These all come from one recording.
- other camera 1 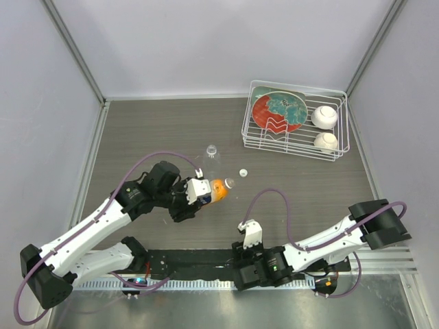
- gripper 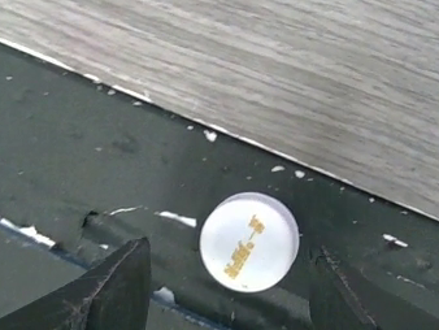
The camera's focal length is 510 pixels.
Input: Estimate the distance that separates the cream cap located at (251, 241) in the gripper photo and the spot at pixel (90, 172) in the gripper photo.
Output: 61 mm
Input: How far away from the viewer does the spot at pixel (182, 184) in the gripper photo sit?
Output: 169 mm
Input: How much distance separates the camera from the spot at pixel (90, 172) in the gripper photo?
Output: 175 mm
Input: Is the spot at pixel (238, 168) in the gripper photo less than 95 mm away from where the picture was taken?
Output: nope
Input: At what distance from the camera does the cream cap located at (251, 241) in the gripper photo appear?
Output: 153 mm
